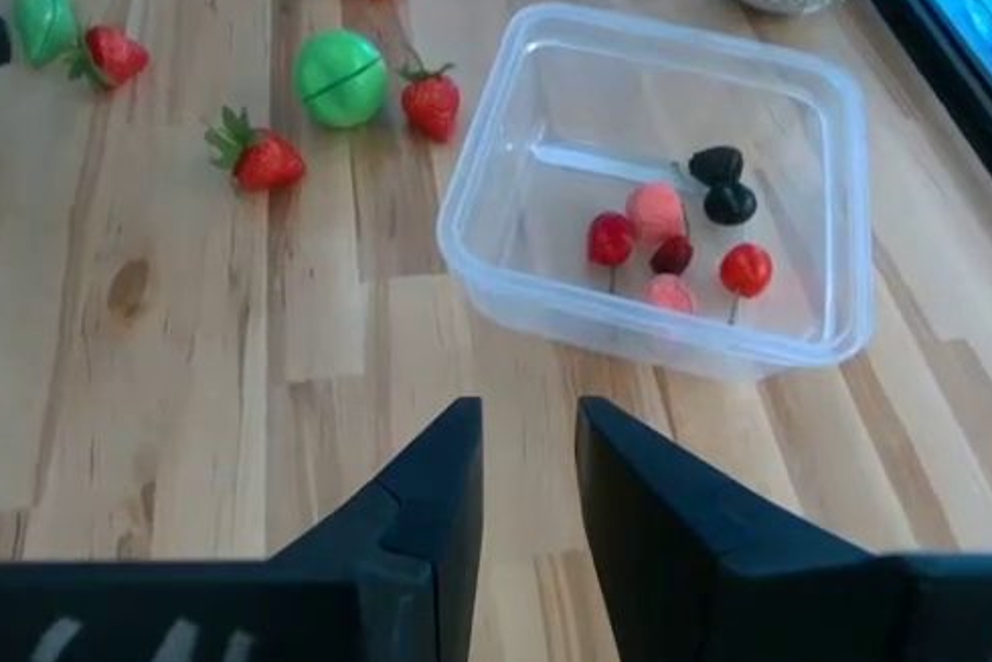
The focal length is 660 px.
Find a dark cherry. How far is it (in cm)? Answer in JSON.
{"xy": [731, 199], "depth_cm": 33.4}
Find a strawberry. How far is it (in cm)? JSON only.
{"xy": [258, 156], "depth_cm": 32.6}
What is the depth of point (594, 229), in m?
0.327
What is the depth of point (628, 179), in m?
0.359
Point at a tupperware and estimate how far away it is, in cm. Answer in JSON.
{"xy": [618, 90], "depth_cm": 35.4}
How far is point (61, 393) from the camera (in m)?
0.284
